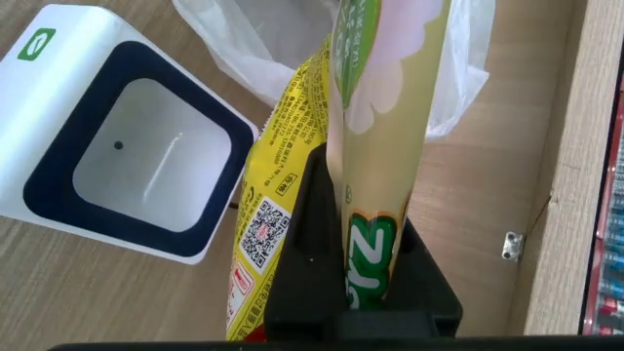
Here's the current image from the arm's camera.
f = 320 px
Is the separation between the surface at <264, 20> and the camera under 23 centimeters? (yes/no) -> No.
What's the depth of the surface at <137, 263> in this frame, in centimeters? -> 23.3 centimeters.
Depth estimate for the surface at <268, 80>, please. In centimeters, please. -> 22.7 centimeters.
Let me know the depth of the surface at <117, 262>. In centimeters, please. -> 22.1 centimeters.
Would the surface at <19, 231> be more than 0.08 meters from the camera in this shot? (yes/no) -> Yes.
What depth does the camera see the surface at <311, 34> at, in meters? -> 0.331 meters.
